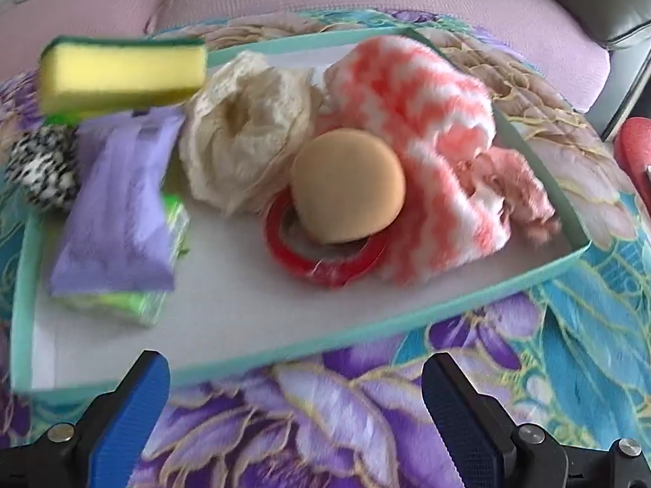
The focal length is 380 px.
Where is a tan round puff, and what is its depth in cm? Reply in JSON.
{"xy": [348, 187], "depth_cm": 15.6}
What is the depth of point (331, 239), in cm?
16.8
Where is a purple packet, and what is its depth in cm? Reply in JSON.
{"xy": [119, 218], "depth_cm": 15.3}
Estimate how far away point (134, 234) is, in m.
0.153
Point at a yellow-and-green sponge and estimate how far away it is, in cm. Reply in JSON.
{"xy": [122, 79], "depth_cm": 16.8}
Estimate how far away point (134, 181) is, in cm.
15.8
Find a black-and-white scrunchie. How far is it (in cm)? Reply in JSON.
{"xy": [45, 175], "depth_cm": 17.7}
